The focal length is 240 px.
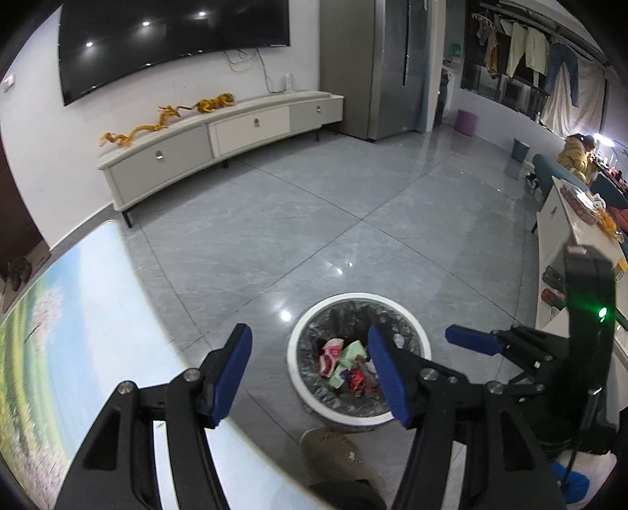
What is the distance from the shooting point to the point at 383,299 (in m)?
0.443

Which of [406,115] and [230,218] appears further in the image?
[406,115]

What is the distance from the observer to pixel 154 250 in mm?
920

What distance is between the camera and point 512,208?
4.122 feet

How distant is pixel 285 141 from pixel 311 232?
3.807 ft

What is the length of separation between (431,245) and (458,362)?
52.6cm

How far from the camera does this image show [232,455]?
0.123 m

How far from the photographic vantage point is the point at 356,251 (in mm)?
914

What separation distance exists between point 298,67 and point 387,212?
149.0cm

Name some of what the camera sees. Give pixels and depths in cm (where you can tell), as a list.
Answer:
- table [79, 334]
- slipper [334, 451]: 40.7 cm
- white bin [359, 357]: 42.8 cm
- grey tiled floor [314, 220]: 104.8 cm

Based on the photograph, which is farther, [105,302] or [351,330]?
[351,330]

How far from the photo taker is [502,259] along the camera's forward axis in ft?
2.965

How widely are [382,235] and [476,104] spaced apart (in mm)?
3515

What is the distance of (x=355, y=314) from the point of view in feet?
1.449

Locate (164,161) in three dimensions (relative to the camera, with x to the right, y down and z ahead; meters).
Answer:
(-0.771, -0.542, 1.011)

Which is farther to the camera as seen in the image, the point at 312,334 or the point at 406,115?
the point at 406,115

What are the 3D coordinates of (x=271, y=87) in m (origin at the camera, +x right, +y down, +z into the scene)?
(-0.299, -1.348, 1.462)

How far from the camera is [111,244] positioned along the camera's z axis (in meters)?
0.269
